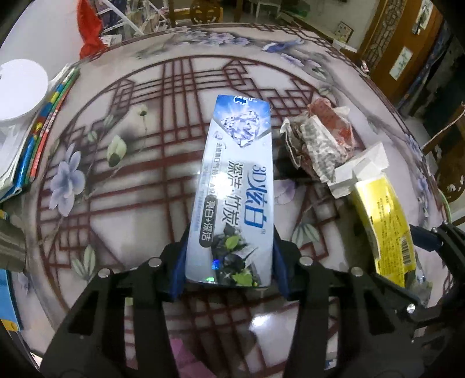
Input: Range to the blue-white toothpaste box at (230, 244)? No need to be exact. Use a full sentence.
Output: The blue-white toothpaste box at (230, 244) sits 9 centimetres from the camera.
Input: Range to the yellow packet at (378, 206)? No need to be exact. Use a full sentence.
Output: The yellow packet at (378, 206) sits 10 centimetres from the camera.
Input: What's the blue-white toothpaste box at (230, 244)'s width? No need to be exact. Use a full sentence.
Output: The width across the blue-white toothpaste box at (230, 244) works out to 5 centimetres.
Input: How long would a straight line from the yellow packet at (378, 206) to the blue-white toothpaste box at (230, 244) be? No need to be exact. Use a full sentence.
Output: The distance from the yellow packet at (378, 206) to the blue-white toothpaste box at (230, 244) is 12 centimetres.
